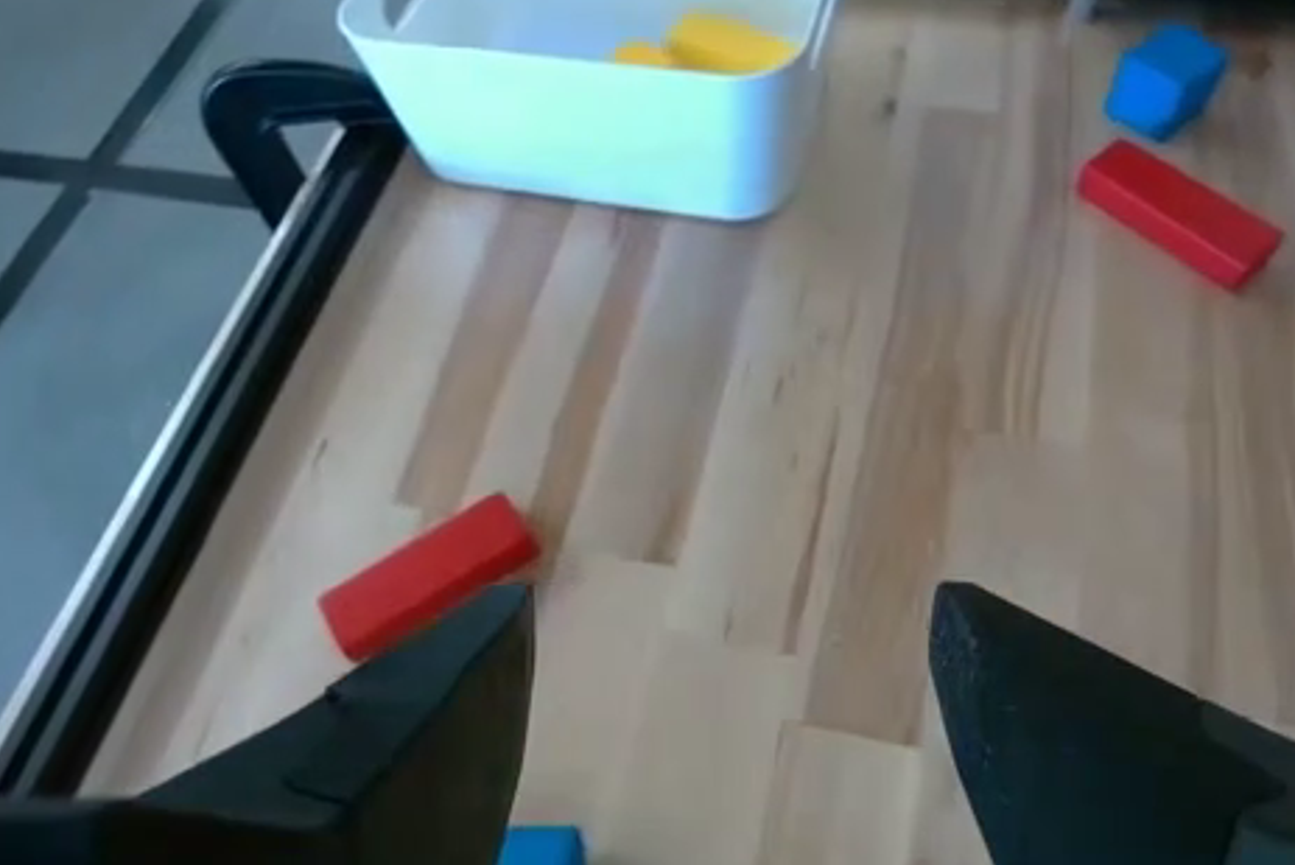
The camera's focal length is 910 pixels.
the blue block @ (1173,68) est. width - 4.0cm
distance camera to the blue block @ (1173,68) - 37.1cm
